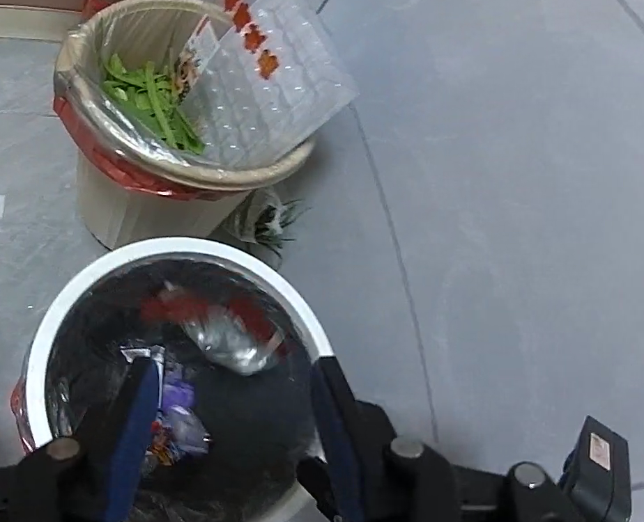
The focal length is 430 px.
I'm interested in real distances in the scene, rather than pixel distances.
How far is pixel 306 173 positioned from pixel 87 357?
341 millimetres

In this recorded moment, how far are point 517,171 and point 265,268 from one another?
22.0 cm

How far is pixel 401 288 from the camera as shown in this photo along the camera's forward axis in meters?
0.400

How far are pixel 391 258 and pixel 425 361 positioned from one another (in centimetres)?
10.4

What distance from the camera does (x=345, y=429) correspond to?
90 millimetres

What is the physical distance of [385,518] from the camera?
6.9 centimetres

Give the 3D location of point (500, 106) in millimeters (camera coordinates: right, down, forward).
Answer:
(149, -121, 308)

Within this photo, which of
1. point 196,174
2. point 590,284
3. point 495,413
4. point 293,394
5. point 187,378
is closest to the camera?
point 590,284

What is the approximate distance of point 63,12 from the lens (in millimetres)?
537

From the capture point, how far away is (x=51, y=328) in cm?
24.1

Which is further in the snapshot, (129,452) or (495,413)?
(495,413)

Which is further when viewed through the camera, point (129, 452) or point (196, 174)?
point (196, 174)

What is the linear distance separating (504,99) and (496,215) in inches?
3.65

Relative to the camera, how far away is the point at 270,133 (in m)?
0.427

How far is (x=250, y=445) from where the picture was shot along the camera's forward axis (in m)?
0.376

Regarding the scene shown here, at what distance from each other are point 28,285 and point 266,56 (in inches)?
16.16

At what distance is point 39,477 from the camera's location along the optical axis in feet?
0.190

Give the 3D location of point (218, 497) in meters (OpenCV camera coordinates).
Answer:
(-0.078, 0.201, 0.314)

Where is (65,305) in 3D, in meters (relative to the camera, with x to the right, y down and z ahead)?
(-0.171, 0.032, 0.251)

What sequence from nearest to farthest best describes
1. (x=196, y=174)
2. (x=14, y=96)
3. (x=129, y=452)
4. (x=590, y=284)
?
1. (x=129, y=452)
2. (x=590, y=284)
3. (x=196, y=174)
4. (x=14, y=96)

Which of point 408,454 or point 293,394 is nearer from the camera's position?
point 408,454

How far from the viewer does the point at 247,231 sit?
21.84 inches

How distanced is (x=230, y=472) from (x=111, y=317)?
0.182 m
